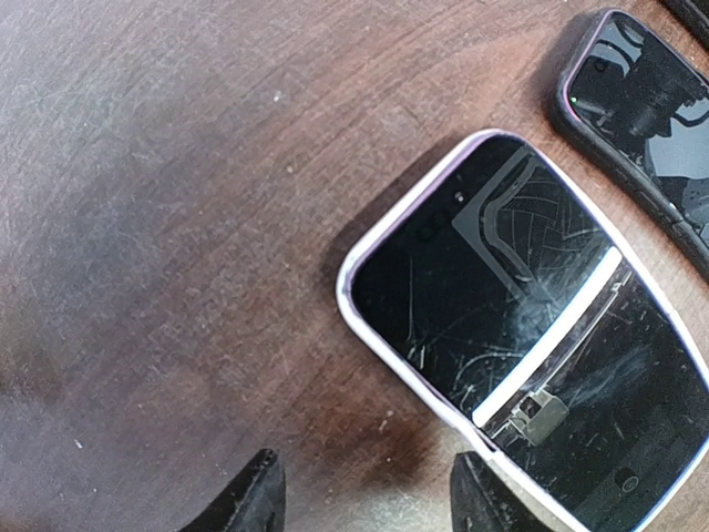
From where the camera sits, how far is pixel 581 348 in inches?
3.81

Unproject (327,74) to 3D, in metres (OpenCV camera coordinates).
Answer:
(-0.013, -0.070, 0.116)

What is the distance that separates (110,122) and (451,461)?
7.15 inches

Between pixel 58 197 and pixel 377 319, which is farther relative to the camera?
pixel 58 197

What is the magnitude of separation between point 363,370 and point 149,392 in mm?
78

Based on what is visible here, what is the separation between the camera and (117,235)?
117mm

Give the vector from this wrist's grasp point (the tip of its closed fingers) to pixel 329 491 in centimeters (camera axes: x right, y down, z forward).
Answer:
(-1.3, 1.9, 1.7)

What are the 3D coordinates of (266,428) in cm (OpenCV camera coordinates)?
(-3.2, 4.9, 11.2)

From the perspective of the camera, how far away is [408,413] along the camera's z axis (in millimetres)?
110

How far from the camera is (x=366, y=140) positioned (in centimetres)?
11.5

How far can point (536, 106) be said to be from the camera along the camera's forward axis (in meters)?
0.11

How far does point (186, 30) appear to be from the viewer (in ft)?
0.39

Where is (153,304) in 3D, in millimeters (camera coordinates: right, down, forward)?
(-73, 10, 115)

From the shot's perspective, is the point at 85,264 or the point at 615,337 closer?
the point at 615,337

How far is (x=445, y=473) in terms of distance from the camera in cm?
10.9

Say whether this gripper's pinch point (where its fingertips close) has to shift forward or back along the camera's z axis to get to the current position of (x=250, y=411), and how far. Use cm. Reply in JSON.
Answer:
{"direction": "forward", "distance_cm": 1.9}

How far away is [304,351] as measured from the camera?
113mm

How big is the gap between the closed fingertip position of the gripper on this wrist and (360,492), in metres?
0.03

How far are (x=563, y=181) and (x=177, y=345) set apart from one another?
0.438 feet

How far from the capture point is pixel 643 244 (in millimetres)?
109

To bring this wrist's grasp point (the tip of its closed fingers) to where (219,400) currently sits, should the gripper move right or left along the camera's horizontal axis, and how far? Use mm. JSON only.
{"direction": "left", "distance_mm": 49}

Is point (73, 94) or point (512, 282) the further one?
point (73, 94)

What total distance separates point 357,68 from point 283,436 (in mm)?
127

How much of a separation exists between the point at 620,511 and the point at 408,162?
148 mm

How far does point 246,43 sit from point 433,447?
0.520ft
